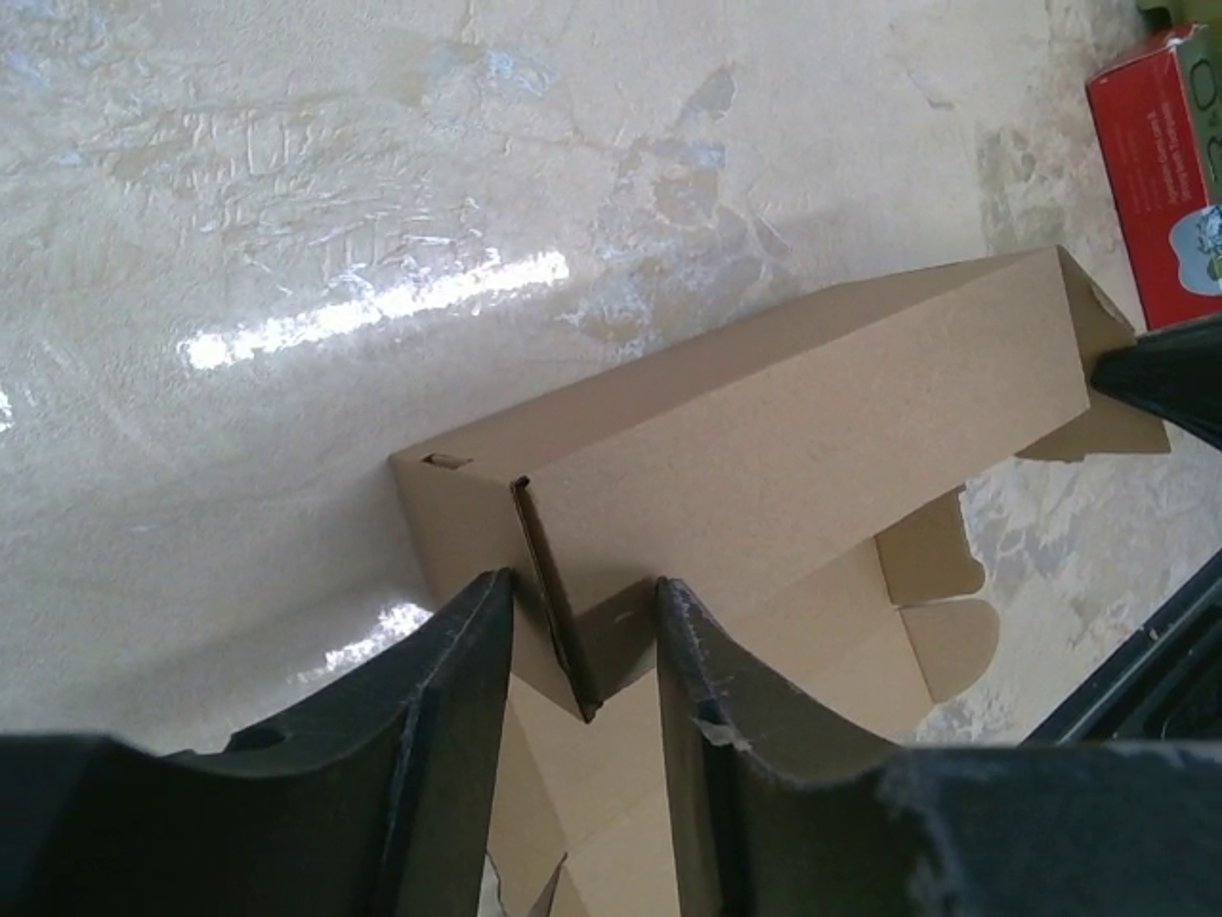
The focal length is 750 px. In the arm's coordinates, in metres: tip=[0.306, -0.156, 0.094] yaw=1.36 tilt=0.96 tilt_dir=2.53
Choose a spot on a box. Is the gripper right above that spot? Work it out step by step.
Box: at (1156, 104)
Going straight down, the gripper lands at: (582, 587)
Offset right in the picture ≈ 0.354 m
Offset up in the picture ≈ 0.212 m
Picture right, in the arm's axes = (cos(yaw), sin(yaw)) = (cos(1.36), sin(1.36)) = (0.209, 0.978)
Picture up, in the arm's axes = (-sin(yaw), cos(yaw)) = (-0.978, 0.209)
Move = offset right × picture right + offset up × picture up = 0.354 × (0.209, 0.978) + 0.212 × (-0.978, 0.209) = (-0.133, 0.391) m
New position = tip + move = (0.306, -0.156) + (-0.133, 0.391) = (0.173, 0.235) m
Length of the move = √((-0.133)² + 0.391²) = 0.413 m
Lined up (within 0.02 m)? 0.413 ≥ 0.02, so no
